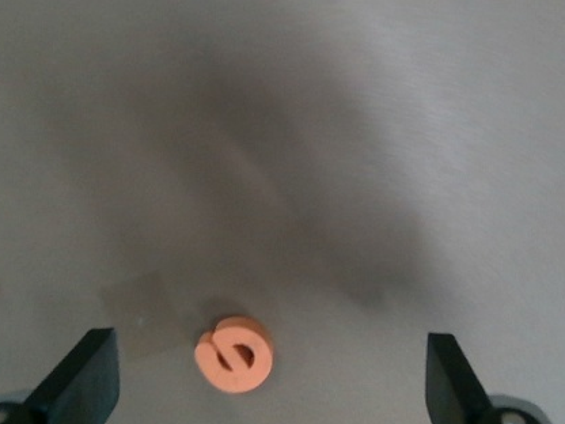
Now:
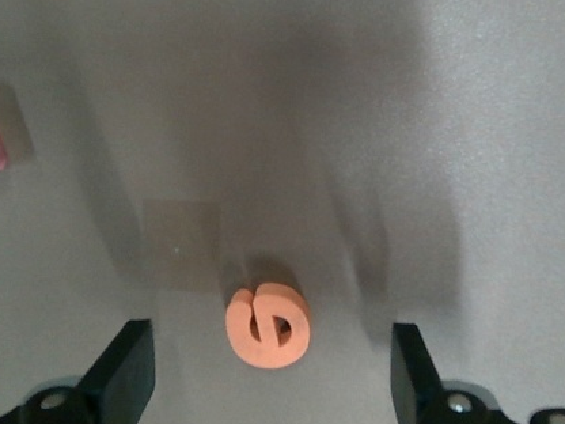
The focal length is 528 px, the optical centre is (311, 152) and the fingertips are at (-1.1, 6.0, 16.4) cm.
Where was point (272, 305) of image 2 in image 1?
[228, 336]
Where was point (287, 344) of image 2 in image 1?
[254, 365]
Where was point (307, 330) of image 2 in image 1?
[267, 347]
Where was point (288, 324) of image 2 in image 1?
[248, 348]
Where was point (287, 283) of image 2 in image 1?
[237, 314]
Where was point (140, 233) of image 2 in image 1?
[103, 318]
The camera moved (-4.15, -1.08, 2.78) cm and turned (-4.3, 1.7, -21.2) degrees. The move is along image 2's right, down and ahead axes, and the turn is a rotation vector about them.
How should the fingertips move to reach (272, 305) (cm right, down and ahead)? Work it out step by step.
Same point in image 1: (228, 336)
Lens distortion: small
With the camera's turn undone = (228, 336) rotated by (4.3, -1.7, 21.2) degrees = (161, 250)
Parallax in x = 161 - 272 = -111 px
Pixels from centre = 161 - 311 = -150 px
Depth = (focal length · move right - pixels from centre · move ahead) / parallax = (528 · (-4.15) - (-150) · 2.78) / (-111) = (-2191.2 - (-417)) / (-111) = -1774.2 / (-111) = 16.0 cm
Right of the camera = (x - centre x) · depth / focal length = (272 - 311) · 16.0 / 528 = -1.2 cm
Down from the camera = (y - centre y) · depth / focal length = (305 - 152) · 16.0 / 528 = 4.6 cm
Offset = (right, down, depth) - fingertips = (-1.2, 4.6, 16.0) - (-1.1, 6.0, 16.4) = (-0.1, -1.4, -0.4) cm
Between the fingers? maybe
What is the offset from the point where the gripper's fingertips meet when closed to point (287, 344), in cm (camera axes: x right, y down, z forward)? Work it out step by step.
Same point in image 1: (254, 365)
Lens distortion: small
With the camera's turn undone = (254, 365) rotated by (4.3, -1.7, 21.2) degrees = (175, 285)
Parallax in x = 175 - 287 = -112 px
Pixels from centre = 175 - 311 = -136 px
Depth = (focal length · move right - pixels from centre · move ahead) / parallax = (528 · (-4.15) - (-136) · 2.78) / (-112) = (-2191.2 - (-378.08)) / (-112) = -1813.12 / (-112) = 16.2 cm
Right of the camera = (x - centre x) · depth / focal length = (287 - 311) · 16.2 / 528 = -0.7 cm
Down from the camera = (y - centre y) · depth / focal length = (344 - 152) · 16.2 / 528 = 5.9 cm
Offset = (right, down, depth) - fingertips = (-0.7, 5.9, 16.2) - (-1.1, 6.0, 16.4) = (0.4, -0.1, -0.2) cm
Between the fingers? yes
